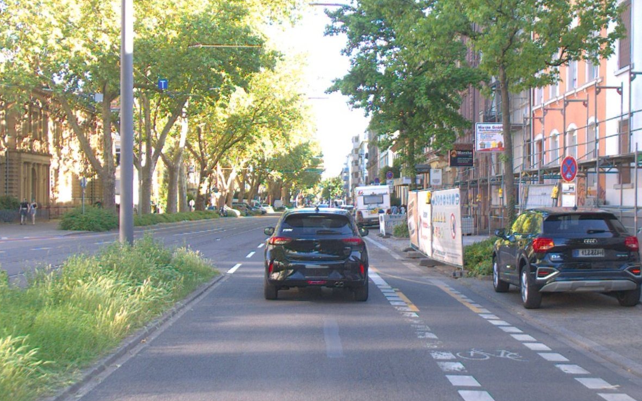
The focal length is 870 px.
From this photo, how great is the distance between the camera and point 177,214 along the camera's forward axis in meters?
75.7

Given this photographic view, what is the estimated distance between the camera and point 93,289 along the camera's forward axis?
1034cm

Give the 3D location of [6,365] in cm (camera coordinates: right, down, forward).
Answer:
(-224, 112, 626)

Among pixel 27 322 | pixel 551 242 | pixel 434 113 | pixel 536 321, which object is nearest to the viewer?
pixel 27 322

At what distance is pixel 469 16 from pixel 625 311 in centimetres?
714

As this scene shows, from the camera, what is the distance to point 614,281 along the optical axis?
1297cm

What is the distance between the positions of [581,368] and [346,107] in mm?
34462

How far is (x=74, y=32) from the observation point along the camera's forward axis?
4817 cm

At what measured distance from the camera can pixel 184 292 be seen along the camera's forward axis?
14.1m

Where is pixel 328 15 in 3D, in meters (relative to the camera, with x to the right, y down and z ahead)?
(0.35, -8.18, 40.58)

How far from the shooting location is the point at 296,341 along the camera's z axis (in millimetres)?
9998

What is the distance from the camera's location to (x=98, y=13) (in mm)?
55083

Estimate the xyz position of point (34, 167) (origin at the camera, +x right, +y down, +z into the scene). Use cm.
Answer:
(-2298, -252, 7061)

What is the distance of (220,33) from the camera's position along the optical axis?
49600mm

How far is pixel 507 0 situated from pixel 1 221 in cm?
4575

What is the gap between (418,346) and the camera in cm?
971

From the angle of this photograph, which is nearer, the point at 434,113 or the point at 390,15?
the point at 390,15

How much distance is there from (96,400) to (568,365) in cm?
464

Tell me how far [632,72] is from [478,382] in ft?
62.0

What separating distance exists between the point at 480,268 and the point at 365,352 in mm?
10668

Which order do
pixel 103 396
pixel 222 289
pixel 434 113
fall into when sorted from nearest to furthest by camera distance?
pixel 103 396 < pixel 222 289 < pixel 434 113

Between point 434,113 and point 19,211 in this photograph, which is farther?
point 19,211

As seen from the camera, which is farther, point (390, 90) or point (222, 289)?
point (390, 90)
